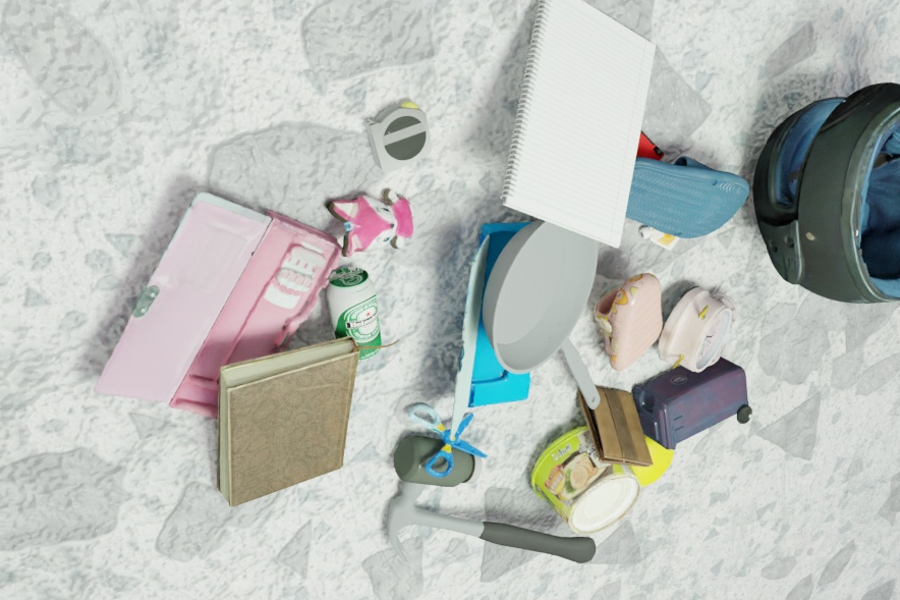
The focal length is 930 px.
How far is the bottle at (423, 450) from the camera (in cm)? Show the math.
Endpoints: (393, 455), (475, 466)
Actual size ≈ 10.7 cm
Size in pixels = √((475 − 393)² + (466 − 455)²) = 83 px
Distance from the camera = focal length × actual size / size in pixels = 930 × 10.7 / 83 = 119.9 cm
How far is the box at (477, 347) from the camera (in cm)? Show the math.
Endpoints: (509, 222), (490, 405)
Actual size ≈ 22.3 cm
Size in pixels = √((509 − 490)² + (405 − 222)²) = 184 px
Distance from the camera = focal length × actual size / size in pixels = 930 × 22.3 / 184 = 112.7 cm
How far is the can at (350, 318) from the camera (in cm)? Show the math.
Endpoints: (344, 266), (365, 359)
Actual size ≈ 10.5 cm
Size in pixels = √((365 − 344)² + (359 − 266)²) = 95 px
Distance from the camera = focal length × actual size / size in pixels = 930 × 10.5 / 95 = 102.8 cm
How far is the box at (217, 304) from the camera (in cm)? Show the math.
Endpoints: (272, 211), (170, 406)
Actual size ≈ 22.5 cm
Size in pixels = √((272 − 170)² + (406 − 211)²) = 220 px
Distance from the camera = focal length × actual size / size in pixels = 930 × 22.5 / 220 = 95.1 cm
